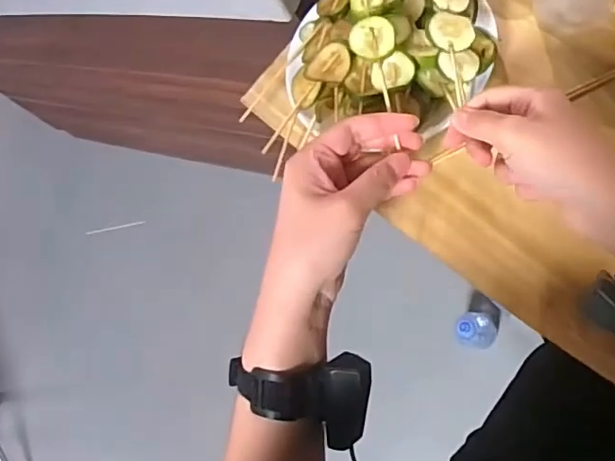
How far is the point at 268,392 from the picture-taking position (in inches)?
16.03

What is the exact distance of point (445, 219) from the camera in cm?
48.9

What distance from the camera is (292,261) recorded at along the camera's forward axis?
398 millimetres

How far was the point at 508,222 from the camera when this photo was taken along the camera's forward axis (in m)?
0.46

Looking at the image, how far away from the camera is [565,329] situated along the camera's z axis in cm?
42.8

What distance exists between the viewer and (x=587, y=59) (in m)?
0.47

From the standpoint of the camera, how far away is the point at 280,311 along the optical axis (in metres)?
0.40

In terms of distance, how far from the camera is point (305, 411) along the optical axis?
0.41 m

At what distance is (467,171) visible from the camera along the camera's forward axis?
49.1 centimetres
